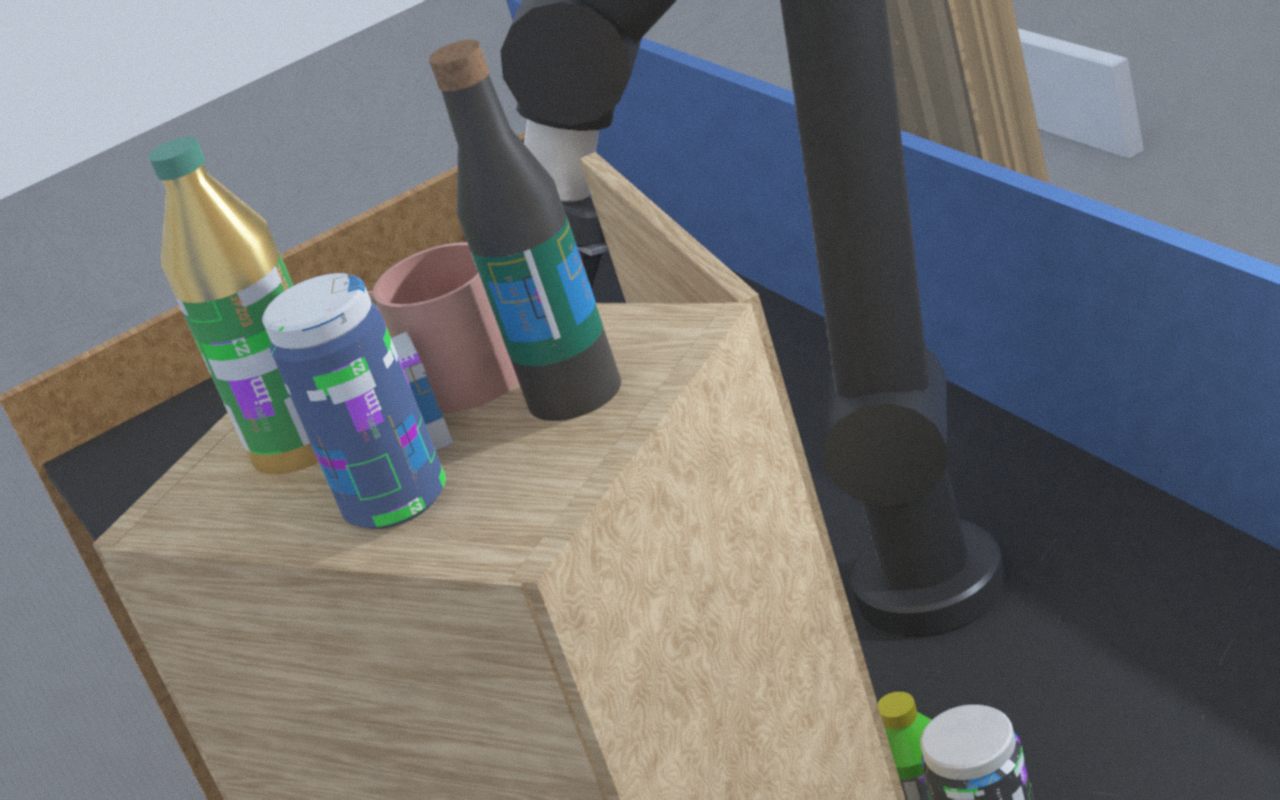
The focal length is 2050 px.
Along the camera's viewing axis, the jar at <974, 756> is 153 cm out.
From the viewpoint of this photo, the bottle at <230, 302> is 122 cm away.
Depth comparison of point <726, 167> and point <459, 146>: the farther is point <726, 167>.
